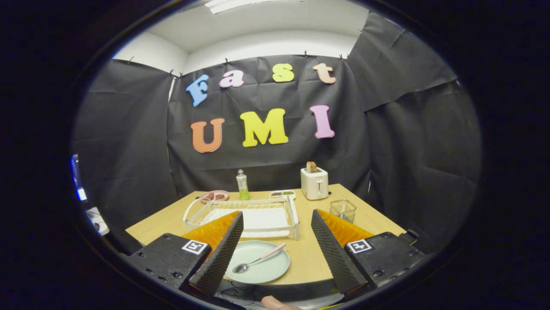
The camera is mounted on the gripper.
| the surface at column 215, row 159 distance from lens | 105.1 centimetres |
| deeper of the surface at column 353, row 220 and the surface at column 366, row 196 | the surface at column 366, row 196 |
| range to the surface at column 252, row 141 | 104.9 centimetres |
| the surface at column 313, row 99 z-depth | 101.1 centimetres |
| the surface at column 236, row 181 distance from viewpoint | 106.0 centimetres |
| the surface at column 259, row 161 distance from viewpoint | 105.1 centimetres |
